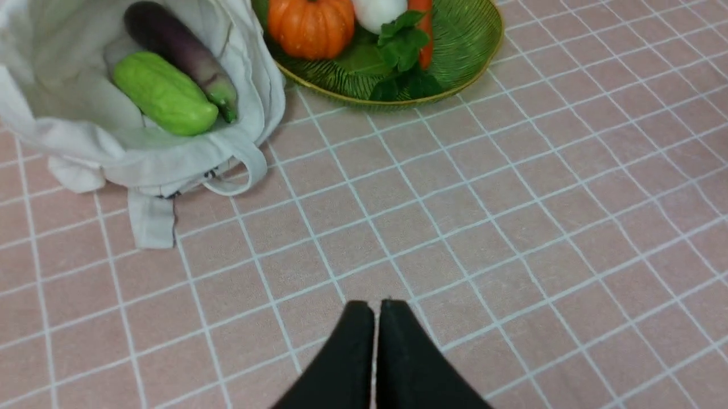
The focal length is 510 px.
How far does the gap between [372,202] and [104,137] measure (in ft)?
0.657

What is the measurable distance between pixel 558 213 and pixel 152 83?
345 millimetres

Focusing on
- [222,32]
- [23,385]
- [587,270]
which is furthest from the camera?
[222,32]

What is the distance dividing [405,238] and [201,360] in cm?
17.4

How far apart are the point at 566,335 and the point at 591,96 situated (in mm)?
260

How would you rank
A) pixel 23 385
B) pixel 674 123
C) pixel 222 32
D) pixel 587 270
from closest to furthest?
1. pixel 23 385
2. pixel 587 270
3. pixel 222 32
4. pixel 674 123

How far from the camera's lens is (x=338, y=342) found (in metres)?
0.094

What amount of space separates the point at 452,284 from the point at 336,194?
11.9 centimetres

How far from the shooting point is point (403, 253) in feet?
1.315

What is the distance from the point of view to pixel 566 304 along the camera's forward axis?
1.277 feet

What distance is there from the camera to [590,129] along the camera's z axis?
49.0cm

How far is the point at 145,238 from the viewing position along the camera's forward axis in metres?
0.376

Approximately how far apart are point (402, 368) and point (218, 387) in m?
0.282

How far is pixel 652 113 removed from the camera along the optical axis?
0.509 metres

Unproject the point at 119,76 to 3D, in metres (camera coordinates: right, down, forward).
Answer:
(-0.202, -0.110, 0.424)

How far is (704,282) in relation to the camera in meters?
0.411

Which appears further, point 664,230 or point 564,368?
point 664,230

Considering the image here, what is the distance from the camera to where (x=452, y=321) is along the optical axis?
0.373 metres

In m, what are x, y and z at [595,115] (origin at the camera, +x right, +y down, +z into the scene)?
(0.222, -0.092, 0.500)

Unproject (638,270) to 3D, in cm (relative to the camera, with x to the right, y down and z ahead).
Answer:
(21.7, 4.8, 41.1)

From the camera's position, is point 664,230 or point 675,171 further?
point 675,171

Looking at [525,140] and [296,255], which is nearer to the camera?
[296,255]

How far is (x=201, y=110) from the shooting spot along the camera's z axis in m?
0.387
